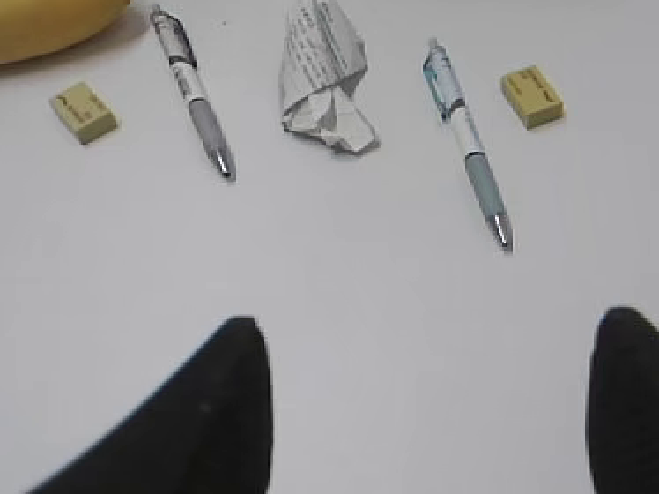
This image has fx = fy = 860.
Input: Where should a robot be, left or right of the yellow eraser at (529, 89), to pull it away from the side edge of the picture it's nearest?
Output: Left
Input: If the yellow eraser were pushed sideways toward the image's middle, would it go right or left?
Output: Left
